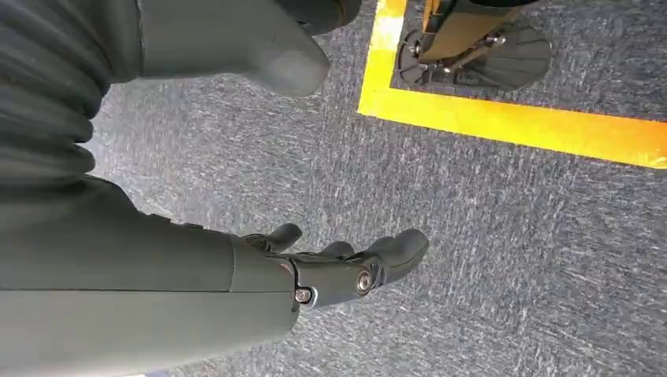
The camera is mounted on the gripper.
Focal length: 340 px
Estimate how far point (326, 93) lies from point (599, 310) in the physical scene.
roughly 60.2 cm
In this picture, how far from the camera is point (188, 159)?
About 100.4 cm.
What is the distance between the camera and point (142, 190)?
Close to 117.1 cm.
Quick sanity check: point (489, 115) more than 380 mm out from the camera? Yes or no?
Yes.
